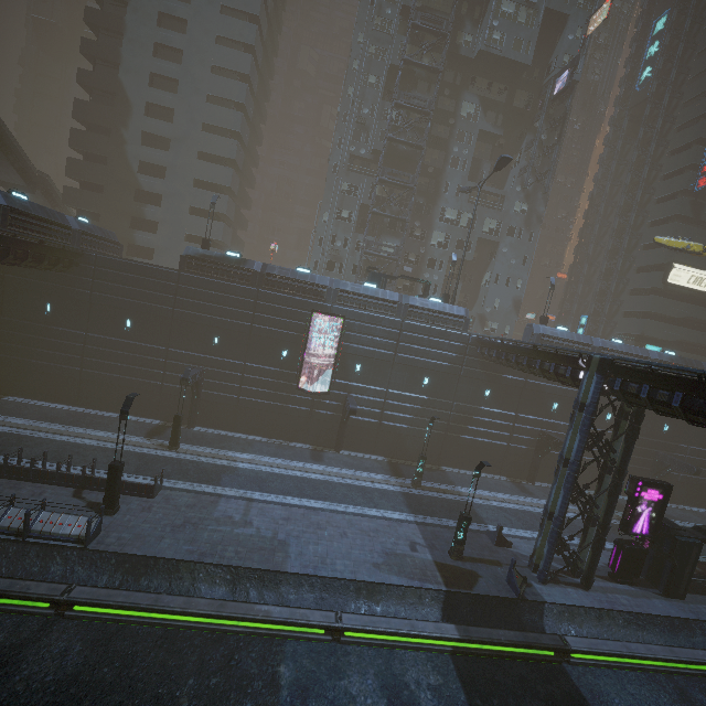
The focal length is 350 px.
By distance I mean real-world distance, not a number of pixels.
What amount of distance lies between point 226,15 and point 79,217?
94.2 ft

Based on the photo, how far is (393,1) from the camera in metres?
39.2

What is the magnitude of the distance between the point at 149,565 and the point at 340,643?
835 cm

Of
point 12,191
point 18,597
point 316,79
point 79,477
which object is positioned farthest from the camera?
point 316,79

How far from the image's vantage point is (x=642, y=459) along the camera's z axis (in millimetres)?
33375

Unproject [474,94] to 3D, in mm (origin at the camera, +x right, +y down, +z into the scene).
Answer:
(14255, -30251, 41281)

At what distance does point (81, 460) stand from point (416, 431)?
23620 millimetres

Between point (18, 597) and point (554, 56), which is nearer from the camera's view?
point (18, 597)

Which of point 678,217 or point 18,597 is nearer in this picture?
point 18,597

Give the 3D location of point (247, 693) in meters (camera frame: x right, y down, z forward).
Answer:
(-3.40, 10.98, 11.39)

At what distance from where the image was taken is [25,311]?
26500 millimetres

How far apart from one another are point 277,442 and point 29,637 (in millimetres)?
17973

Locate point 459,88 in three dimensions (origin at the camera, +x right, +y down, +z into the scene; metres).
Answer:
(12.37, -30.71, 41.03)

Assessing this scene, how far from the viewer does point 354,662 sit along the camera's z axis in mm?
13148

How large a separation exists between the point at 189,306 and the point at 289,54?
6661cm

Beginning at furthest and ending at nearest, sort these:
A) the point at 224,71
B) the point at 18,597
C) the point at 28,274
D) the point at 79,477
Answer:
the point at 224,71 > the point at 28,274 > the point at 79,477 > the point at 18,597

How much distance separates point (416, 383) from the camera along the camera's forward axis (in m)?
30.4

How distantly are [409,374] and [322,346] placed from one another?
781cm

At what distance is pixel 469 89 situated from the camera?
4128cm

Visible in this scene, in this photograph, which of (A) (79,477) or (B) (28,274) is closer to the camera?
(A) (79,477)

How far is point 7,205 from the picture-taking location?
19.0 m

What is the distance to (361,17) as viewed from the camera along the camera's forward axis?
1642 inches

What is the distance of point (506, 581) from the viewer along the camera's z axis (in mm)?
17734
